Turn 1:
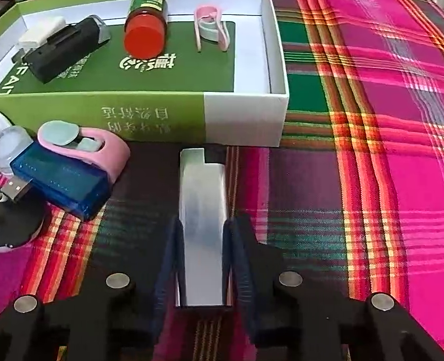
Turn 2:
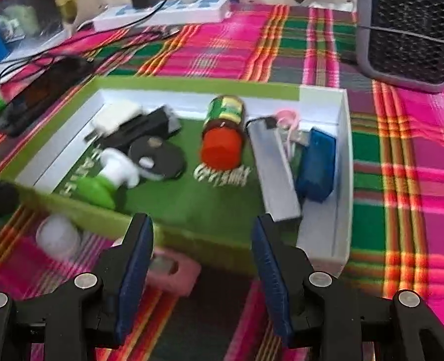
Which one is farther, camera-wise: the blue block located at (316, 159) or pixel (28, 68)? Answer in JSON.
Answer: {"answer": "pixel (28, 68)"}
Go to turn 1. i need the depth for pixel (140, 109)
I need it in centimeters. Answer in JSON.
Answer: {"answer_cm": 13.5}
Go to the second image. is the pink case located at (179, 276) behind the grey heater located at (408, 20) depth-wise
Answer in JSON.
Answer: {"answer": false}
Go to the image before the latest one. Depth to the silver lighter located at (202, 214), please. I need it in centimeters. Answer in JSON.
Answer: {"answer_cm": 12.6}
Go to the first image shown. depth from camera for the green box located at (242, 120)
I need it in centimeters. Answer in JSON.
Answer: {"answer_cm": 13.9}
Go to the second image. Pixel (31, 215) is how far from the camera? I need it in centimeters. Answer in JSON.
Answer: {"answer_cm": 20.8}
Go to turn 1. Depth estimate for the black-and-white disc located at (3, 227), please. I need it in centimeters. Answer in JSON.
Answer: {"answer_cm": 10.9}
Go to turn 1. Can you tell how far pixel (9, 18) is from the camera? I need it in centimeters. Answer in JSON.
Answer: {"answer_cm": 20.6}
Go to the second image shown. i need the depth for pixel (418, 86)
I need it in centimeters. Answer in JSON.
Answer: {"answer_cm": 25.8}
